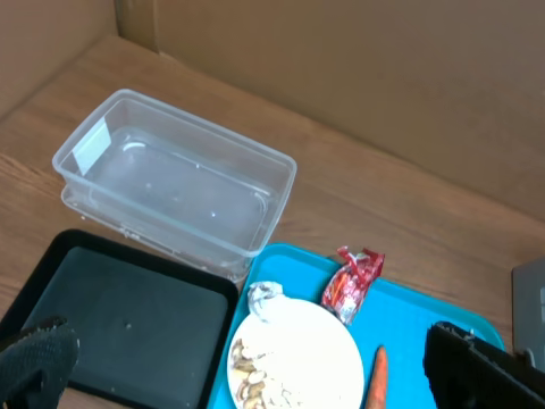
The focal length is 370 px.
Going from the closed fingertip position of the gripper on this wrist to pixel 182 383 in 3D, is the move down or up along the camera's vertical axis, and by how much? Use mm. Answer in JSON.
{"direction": "down", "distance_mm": 196}

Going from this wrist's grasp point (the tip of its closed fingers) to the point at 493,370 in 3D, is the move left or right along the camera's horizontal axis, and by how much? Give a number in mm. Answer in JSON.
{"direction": "right", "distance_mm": 49}

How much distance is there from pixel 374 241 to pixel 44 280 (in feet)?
1.711

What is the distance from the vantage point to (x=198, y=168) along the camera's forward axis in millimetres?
649

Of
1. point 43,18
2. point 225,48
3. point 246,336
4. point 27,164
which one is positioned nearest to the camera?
point 246,336

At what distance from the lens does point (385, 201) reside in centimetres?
71.5

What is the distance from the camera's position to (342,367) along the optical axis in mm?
516

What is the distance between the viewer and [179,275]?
1.758 feet

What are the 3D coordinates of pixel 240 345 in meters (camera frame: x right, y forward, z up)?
(-0.044, 0.497, -0.192)

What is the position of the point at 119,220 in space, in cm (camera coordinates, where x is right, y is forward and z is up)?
(-23.3, 54.8, -2.5)

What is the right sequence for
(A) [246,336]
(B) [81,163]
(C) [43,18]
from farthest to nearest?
(C) [43,18], (B) [81,163], (A) [246,336]

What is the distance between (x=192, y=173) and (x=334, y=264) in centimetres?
28.5

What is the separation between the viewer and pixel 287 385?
1.589 feet

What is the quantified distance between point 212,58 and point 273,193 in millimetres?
342

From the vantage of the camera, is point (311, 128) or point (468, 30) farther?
point (311, 128)

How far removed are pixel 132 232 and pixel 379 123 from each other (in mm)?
508

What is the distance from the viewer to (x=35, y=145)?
1.976ft

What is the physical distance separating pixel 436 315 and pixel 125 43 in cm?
81.6

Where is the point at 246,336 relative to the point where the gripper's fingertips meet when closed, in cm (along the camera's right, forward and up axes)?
(-2.9, 41.0, -14.8)

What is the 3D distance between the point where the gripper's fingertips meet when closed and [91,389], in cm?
44.4

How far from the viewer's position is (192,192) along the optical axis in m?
0.620

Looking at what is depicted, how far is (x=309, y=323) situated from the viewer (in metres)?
0.535

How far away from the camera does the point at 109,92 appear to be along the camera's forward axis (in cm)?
70.7

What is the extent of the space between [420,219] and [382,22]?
35.5 cm

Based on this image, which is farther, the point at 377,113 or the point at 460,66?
the point at 377,113

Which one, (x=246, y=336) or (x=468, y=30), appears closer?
(x=246, y=336)

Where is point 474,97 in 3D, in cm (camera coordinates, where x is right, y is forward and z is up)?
(33.8, 63.8, 18.0)
